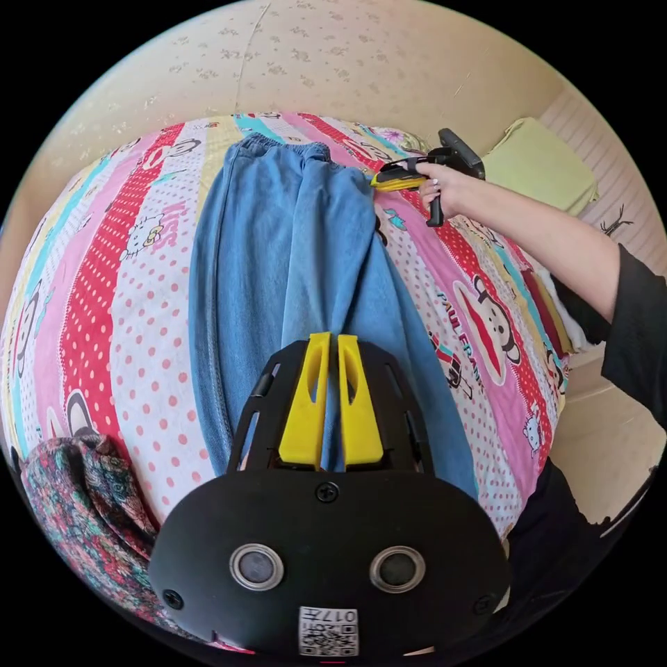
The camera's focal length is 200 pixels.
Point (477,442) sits 191 millimeters from the camera.
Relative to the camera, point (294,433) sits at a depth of 68 millimeters.
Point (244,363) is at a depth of 135 millimeters.
